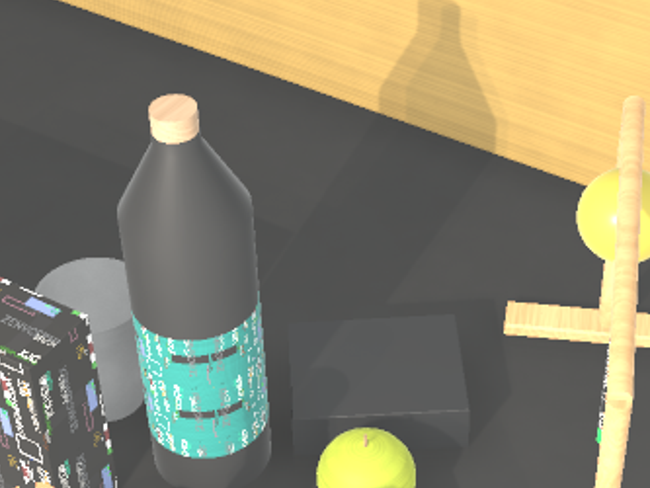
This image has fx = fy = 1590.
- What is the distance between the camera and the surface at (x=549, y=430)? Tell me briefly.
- About 1.19 m.
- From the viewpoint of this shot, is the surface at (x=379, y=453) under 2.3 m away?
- Yes.
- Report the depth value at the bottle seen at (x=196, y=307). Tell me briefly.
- Roughly 1.03 m.
